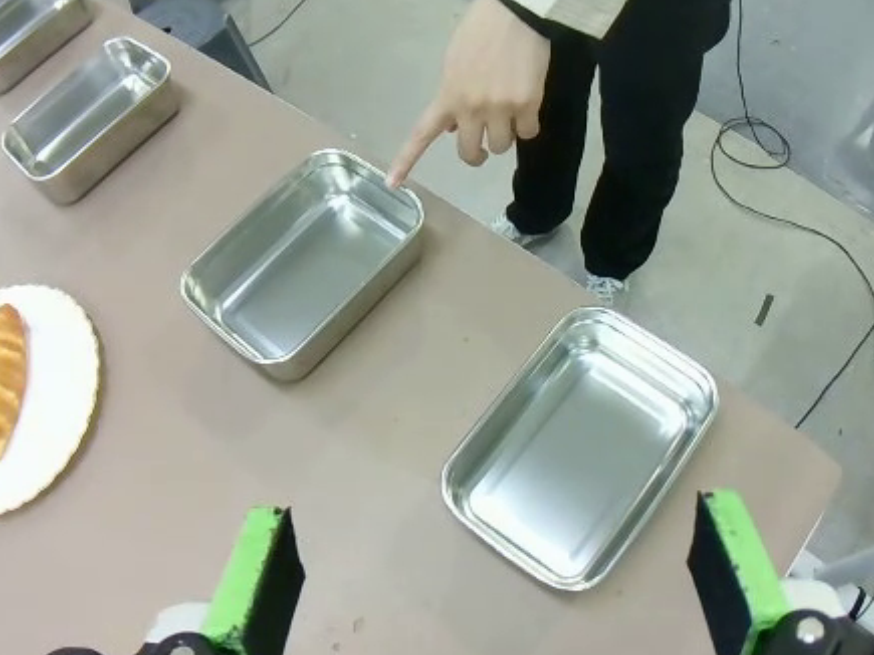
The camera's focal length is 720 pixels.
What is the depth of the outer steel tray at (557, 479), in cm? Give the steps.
True span ~ 13.6 cm
Edge pixels: (506, 389), (657, 502)
Span in pixels = sqrt((657 - 506)**2 + (502 - 389)**2) = 189 px
Depth = focal length * true span / span in pixels = 720 * 13.6 / 189 = 51.8 cm
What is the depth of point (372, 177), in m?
0.592
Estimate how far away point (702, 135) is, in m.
1.828
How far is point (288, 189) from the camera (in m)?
0.597
